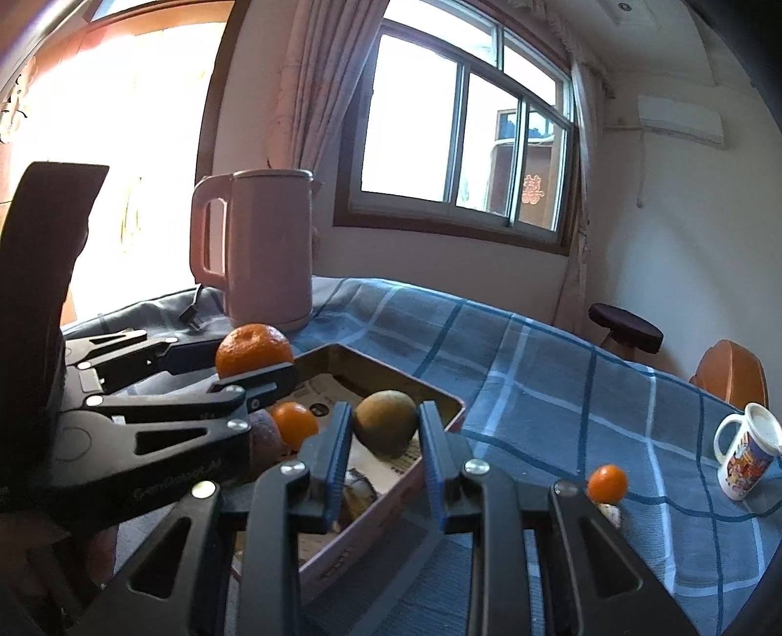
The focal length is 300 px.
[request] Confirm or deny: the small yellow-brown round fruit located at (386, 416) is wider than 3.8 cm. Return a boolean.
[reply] False
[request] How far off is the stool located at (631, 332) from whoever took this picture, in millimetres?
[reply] 1434 mm.
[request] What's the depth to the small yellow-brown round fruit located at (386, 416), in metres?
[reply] 0.111 m.
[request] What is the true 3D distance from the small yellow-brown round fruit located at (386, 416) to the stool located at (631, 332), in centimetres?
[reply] 208.2 cm.
